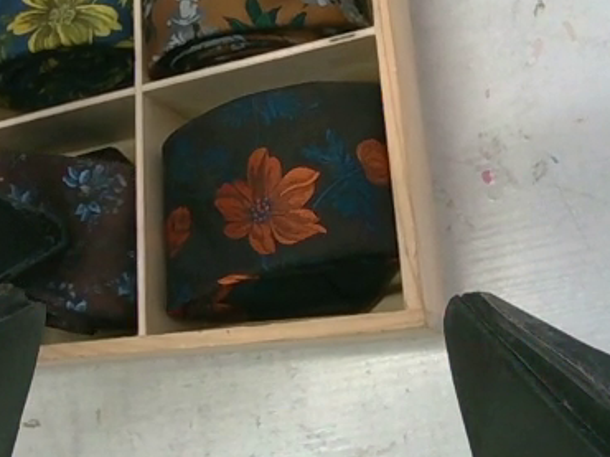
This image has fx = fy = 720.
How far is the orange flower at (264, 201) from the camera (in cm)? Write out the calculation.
Physical size ≈ 3.7 cm
Opposite edges: (224, 215), (316, 184)
Apparent size = √((316 − 224)² + (215 − 184)²) = 97 px
Depth = focal length × physical size / apparent size = 720 × 3.7 / 97 = 27.5 cm
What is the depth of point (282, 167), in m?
0.257
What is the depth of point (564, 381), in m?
0.094
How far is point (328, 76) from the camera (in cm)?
29.6
